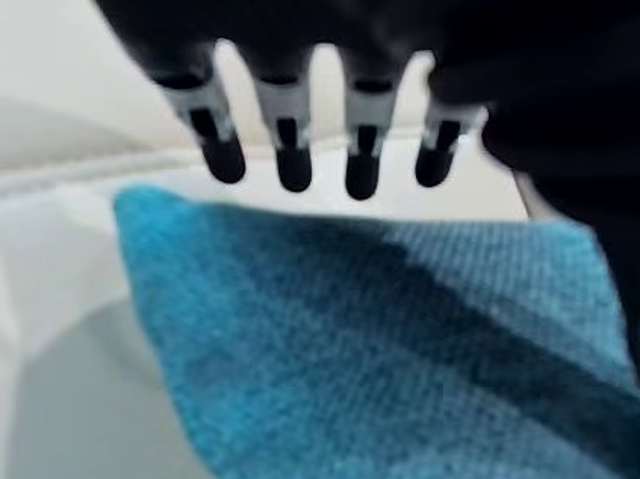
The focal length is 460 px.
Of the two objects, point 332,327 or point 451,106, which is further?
point 332,327

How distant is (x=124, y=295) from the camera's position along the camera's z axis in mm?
139

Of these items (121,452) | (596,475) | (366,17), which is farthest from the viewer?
(121,452)

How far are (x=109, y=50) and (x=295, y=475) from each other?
14.8 centimetres

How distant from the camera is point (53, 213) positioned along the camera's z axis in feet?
0.450

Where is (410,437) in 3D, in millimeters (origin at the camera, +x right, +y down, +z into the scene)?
(24, 52, 114)

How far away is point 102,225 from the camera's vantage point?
0.144 meters

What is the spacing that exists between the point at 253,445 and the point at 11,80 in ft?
0.411

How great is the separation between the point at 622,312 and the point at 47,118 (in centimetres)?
15.7

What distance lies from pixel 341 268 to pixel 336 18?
0.084 m

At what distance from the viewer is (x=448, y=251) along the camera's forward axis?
0.139 meters

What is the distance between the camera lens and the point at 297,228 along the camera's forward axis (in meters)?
0.150

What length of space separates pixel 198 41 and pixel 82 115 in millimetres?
89

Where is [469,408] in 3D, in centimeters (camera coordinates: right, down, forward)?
(3.9, 4.4, 11.3)

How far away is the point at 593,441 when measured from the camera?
0.098 m

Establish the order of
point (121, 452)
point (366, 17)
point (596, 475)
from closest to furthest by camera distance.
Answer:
point (366, 17) < point (596, 475) < point (121, 452)

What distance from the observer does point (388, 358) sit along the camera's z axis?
0.412 feet

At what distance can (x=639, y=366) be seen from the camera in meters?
0.071

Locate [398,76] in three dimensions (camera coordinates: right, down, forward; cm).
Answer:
(2.0, -4.1, 11.7)

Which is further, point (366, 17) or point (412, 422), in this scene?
point (412, 422)

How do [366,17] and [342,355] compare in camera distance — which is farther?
[342,355]

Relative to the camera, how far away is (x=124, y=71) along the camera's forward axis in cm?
16.5

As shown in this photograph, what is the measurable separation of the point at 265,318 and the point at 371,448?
0.159 feet
